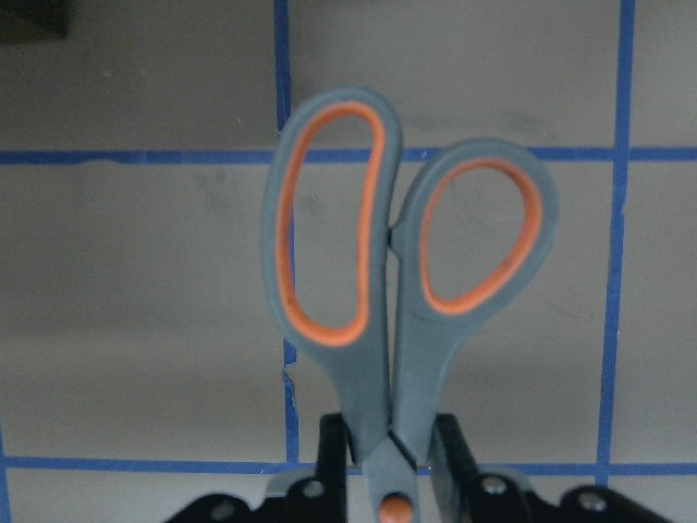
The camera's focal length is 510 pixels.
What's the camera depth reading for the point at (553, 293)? 371 mm.
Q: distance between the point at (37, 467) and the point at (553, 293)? 427 mm.
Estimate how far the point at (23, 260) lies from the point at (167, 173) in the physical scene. 131 mm.
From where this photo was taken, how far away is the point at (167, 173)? 370 mm.
